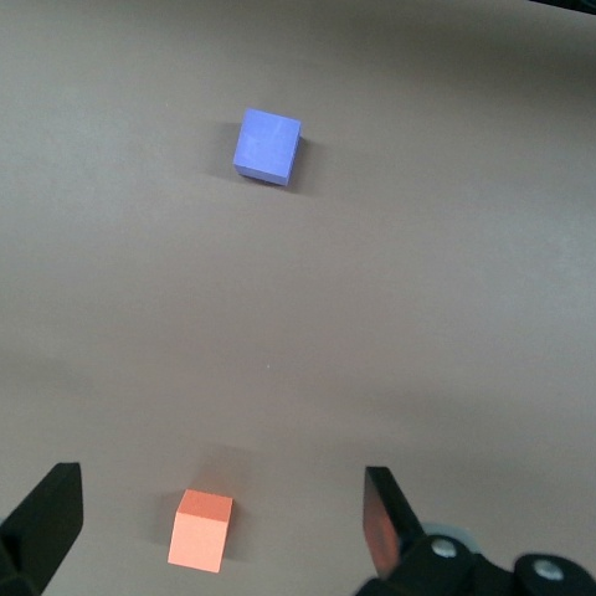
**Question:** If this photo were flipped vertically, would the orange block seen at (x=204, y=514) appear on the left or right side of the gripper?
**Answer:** left

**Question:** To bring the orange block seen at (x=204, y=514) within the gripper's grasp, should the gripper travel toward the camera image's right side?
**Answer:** no

